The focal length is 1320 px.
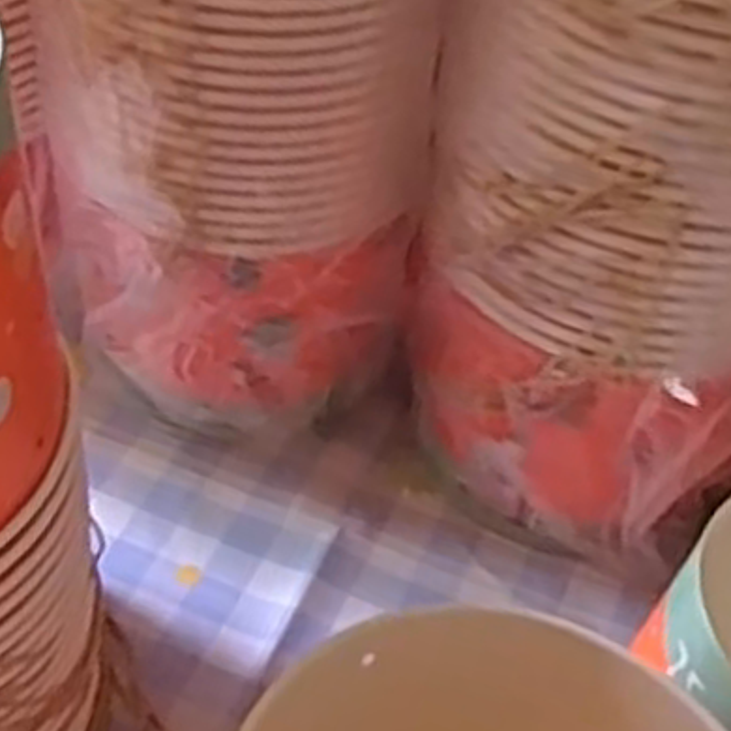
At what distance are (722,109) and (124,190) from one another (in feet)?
0.768

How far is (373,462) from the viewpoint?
66.4cm

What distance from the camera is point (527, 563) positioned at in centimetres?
62.1

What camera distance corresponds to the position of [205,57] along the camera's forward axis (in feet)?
1.616

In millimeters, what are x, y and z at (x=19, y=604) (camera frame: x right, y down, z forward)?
(-114, 79, 425)

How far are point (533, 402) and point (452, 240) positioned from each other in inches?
2.95

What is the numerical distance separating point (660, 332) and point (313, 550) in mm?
192

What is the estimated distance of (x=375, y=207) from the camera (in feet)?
1.787

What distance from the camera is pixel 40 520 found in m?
0.429

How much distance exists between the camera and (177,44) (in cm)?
48.5

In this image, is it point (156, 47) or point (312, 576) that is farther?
point (312, 576)

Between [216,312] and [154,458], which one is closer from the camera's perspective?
[216,312]

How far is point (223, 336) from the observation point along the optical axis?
0.587 m

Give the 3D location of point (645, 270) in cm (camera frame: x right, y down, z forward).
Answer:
(9.8, -3.3, 48.6)

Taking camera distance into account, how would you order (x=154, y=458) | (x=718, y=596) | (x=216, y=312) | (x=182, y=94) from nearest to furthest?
1. (x=718, y=596)
2. (x=182, y=94)
3. (x=216, y=312)
4. (x=154, y=458)

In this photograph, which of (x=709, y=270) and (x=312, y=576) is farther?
(x=312, y=576)

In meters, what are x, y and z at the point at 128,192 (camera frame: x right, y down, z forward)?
(-0.097, -0.071, 0.536)

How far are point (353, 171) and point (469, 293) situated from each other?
6.7cm

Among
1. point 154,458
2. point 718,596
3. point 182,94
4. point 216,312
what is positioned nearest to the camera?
point 718,596

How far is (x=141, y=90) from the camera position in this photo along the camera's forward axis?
1.627 feet

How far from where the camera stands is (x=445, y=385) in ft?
1.930

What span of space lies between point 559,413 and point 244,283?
140 mm

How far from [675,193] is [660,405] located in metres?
0.088
